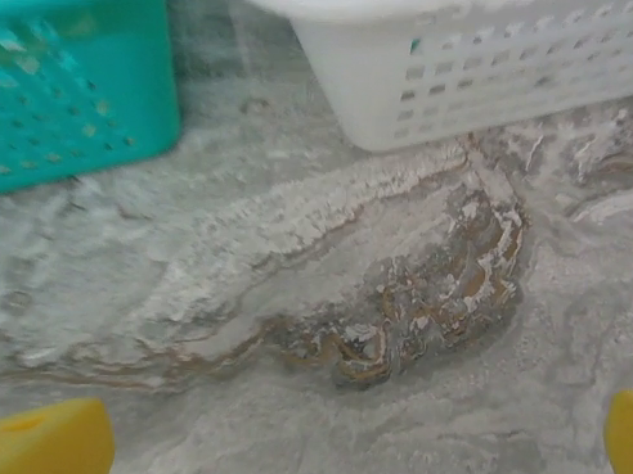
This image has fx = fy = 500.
Prompt: How far away from the viewer does the point at (492, 392) sit in mm?
Response: Depth: 168 millimetres.

Prompt: I'd like the distance from the camera to the teal basket seen at (55, 87). I need it in mm.
Response: 176 millimetres.

Prompt: Depth-wise, the point at (547, 215) or the point at (275, 402): which comes first?
Response: The point at (275, 402) is closest.

Prompt: Where along the depth axis is the point at (227, 361), counting from the camera in mm?
Response: Its depth is about 185 millimetres.

Prompt: Less than 300 millimetres from the camera: is that where the point at (564, 329) is?
Response: Yep

Prompt: Camera distance of the point at (259, 433) in mm?
Response: Approximately 171 millimetres.

Prompt: What's the range from the camera to the point at (479, 50) in mm?
Response: 168 millimetres.

